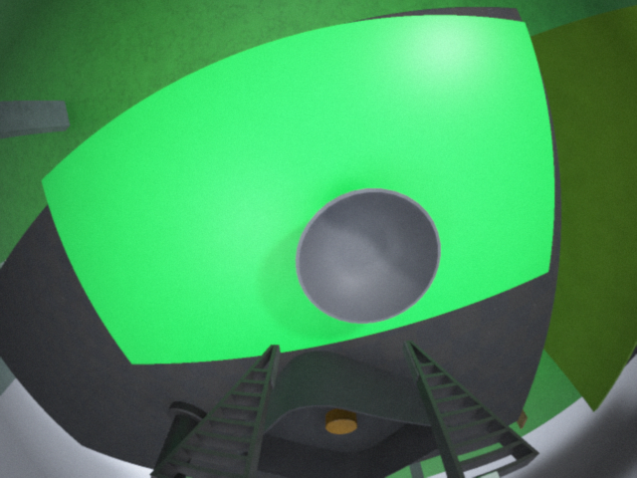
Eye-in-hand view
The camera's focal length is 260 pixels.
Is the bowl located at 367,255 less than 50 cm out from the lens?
yes
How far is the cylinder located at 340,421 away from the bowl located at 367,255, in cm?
28.0 cm
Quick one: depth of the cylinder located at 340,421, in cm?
34.5 cm
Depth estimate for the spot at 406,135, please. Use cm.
23.2 cm
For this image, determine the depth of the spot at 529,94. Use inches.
8.1 in
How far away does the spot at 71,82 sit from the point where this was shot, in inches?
35.6 in
